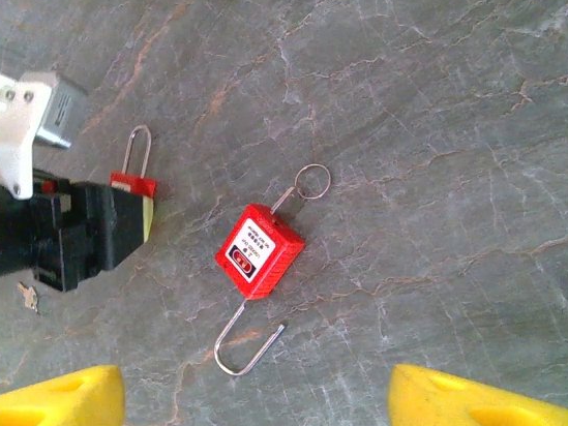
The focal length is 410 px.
Operator: Say whether the arm needs to shift left or right to align with the key at (28, 296).
Robot: Left, as far as I can tell.
Operator: how far ahead along the gripper direction is the key at (28, 296)
Robot: 30.7 cm or so.
